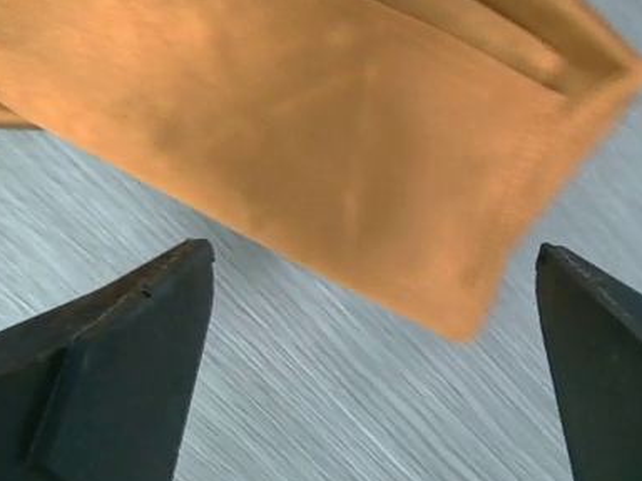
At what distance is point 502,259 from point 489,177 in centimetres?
3.3

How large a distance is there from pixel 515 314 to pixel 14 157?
18.7cm

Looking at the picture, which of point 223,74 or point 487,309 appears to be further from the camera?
point 487,309

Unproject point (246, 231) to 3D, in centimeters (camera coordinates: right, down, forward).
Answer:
(-2.4, -0.3, 22.1)

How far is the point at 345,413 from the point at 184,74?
0.138m

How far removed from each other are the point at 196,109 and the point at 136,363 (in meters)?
0.121

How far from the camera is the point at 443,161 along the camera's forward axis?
0.753 ft

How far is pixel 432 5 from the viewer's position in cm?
21.4

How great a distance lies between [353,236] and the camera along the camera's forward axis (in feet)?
0.748

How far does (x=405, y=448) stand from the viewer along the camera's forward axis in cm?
26.2

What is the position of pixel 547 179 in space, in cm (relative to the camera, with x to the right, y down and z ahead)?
(8.4, -2.3, 23.7)

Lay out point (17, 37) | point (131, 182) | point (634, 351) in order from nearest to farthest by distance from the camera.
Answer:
point (634, 351)
point (17, 37)
point (131, 182)

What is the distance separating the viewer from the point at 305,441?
0.845 ft

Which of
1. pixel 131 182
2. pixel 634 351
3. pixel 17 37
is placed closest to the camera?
pixel 634 351

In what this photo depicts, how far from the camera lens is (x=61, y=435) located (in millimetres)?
86

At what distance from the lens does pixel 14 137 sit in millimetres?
220

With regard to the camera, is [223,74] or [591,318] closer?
[591,318]

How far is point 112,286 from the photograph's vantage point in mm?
117

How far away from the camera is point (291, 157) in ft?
0.722

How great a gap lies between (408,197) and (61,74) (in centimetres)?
11.9

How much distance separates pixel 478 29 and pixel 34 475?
0.190 meters

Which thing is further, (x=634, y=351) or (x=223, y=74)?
(x=223, y=74)

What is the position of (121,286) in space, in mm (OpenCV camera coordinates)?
(-34, 8, 117)
